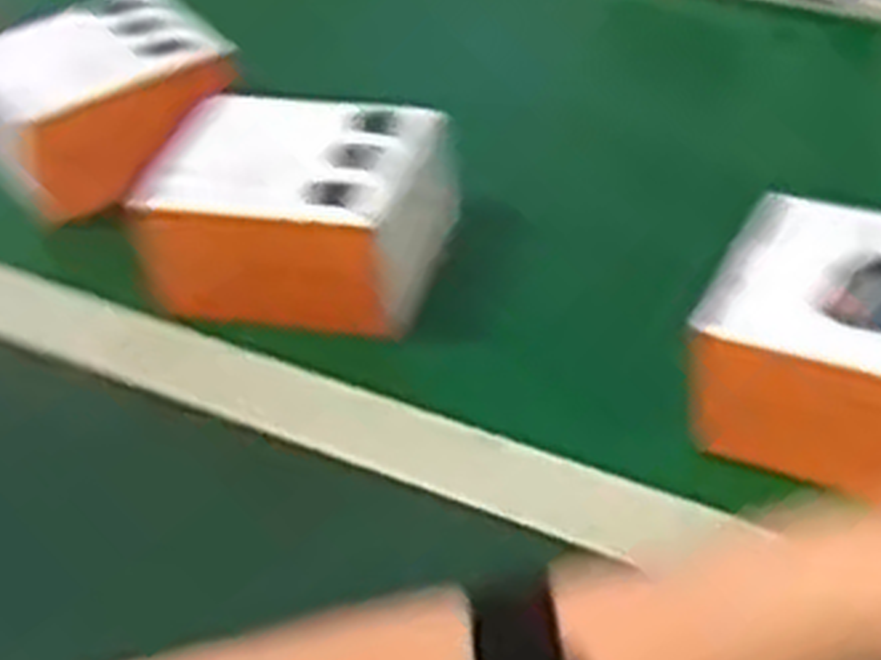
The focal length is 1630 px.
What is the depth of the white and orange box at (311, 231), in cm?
76.7
